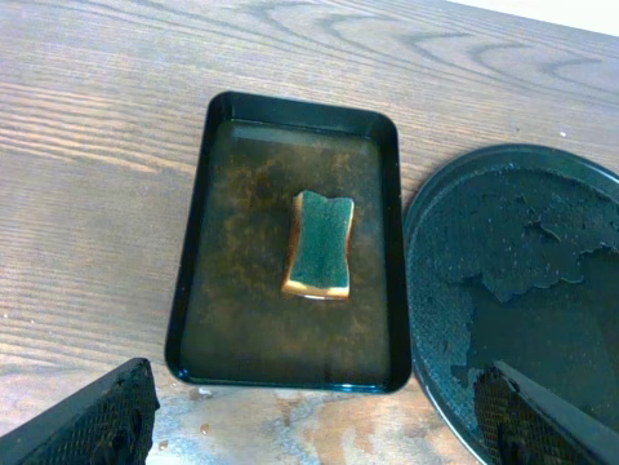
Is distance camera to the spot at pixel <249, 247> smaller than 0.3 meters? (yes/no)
no
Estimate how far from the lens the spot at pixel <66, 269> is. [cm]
34.9 centimeters
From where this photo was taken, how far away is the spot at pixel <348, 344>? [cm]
35.6 centimeters
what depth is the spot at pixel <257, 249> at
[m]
0.379 meters
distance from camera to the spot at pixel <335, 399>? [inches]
13.4 inches
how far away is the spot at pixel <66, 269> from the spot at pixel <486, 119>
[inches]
18.6 inches
